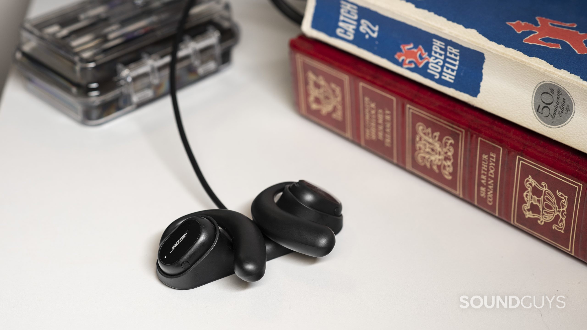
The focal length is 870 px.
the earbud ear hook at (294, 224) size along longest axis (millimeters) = 51
